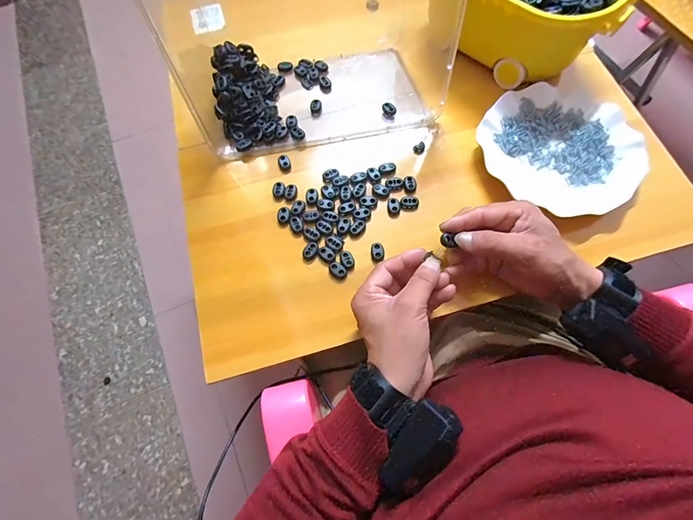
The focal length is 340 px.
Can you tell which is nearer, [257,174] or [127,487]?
[257,174]

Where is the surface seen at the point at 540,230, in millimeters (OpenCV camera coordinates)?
(177, -27, 315)

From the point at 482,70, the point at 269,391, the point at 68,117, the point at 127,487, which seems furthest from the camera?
the point at 68,117

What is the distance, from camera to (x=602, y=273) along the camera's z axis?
1.035 ft

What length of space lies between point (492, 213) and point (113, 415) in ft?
3.006

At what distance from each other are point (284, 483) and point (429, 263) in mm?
222

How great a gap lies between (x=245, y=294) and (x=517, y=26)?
1.448 ft

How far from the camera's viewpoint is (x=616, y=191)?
39.7 centimetres

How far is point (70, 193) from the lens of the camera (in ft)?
3.464

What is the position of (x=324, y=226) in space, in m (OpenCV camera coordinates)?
(-0.025, -0.038, 0.400)

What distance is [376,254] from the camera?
38.4 cm

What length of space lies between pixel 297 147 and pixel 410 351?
29.9 centimetres

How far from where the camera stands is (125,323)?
88.8cm

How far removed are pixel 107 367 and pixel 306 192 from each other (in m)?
0.767

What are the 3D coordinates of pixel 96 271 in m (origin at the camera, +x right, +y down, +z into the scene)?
(-0.687, 0.032, 0.949)

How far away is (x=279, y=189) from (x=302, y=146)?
73 millimetres

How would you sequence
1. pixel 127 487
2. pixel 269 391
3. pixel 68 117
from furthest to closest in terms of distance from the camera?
pixel 68 117 > pixel 127 487 > pixel 269 391

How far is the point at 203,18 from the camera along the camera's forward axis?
1.743ft

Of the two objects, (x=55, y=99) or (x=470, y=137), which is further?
(x=55, y=99)

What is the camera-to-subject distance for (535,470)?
22.8cm

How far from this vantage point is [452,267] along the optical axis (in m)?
0.351

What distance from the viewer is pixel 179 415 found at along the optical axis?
2.631 feet

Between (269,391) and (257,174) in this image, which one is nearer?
(269,391)
